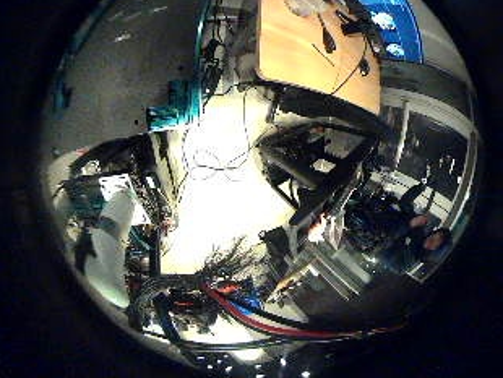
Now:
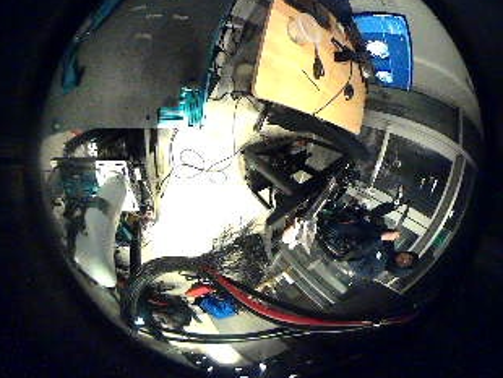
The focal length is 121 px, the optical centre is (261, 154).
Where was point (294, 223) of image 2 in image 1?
[320, 219]
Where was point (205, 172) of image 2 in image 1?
[221, 171]
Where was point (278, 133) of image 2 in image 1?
[293, 122]
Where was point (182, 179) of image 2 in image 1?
[199, 181]
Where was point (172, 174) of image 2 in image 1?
[188, 177]
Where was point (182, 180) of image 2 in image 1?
[199, 182]
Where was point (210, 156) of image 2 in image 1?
[224, 154]
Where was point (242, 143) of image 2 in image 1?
[256, 136]
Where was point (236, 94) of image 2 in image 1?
[242, 86]
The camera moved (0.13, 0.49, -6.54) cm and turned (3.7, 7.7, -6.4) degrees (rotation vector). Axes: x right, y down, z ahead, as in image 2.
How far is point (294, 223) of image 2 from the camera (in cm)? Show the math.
Match in image 1: (320, 219)
Lens distortion: too large to triangulate
Estimated depth ≈ 55.4 cm
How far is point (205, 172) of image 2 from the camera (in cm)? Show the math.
Match in image 1: (221, 171)
Lens distortion: small
With the camera's turn undone = (221, 171) rotated by (-3.7, -7.7, 6.4) degrees = (199, 174)
Shift in x = 199 − 205 = -6 px, too small to triangulate
Estimated depth ≈ 116.4 cm
